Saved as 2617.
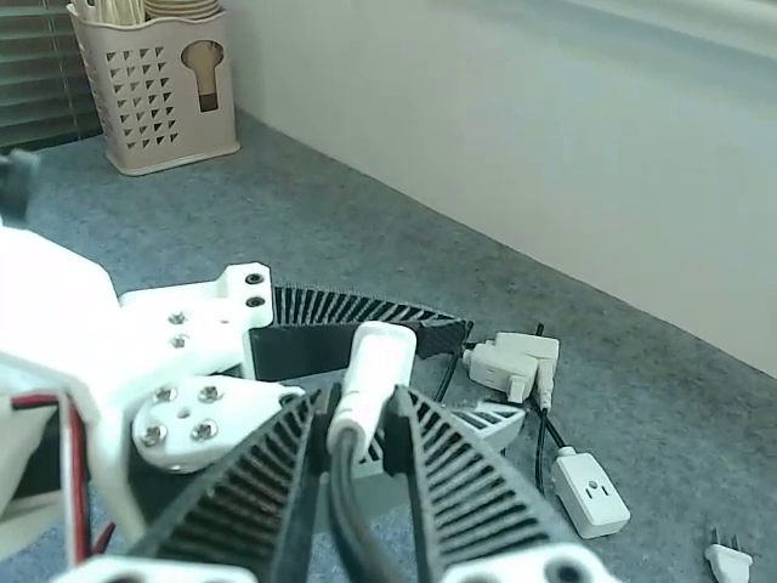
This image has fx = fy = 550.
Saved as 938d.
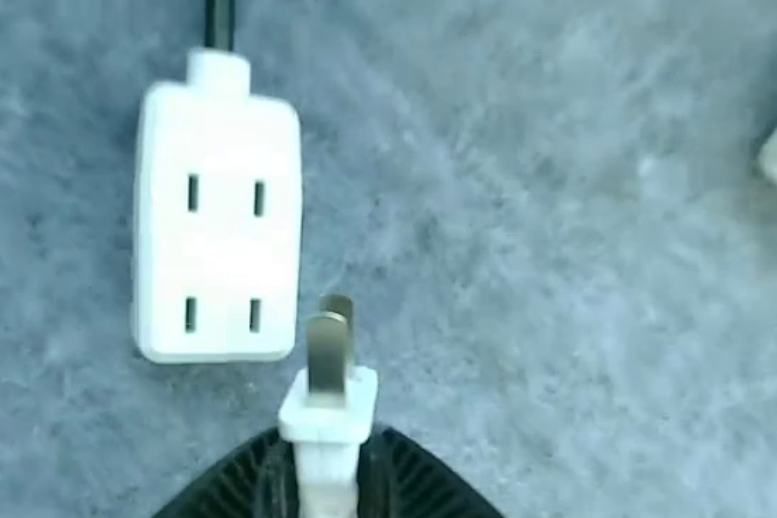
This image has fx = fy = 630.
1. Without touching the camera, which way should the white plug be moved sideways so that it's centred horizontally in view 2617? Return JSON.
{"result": "left"}
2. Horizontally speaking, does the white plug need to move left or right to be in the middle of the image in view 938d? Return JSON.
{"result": "right"}
